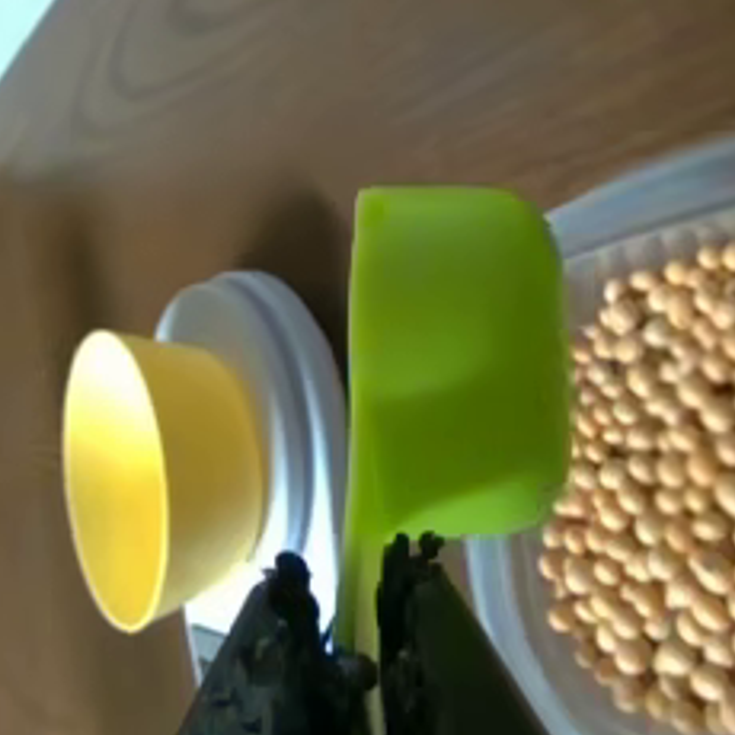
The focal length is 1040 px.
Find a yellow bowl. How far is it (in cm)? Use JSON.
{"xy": [193, 436], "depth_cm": 37.9}
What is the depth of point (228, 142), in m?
0.512
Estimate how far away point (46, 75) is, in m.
0.793
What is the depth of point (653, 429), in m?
0.210
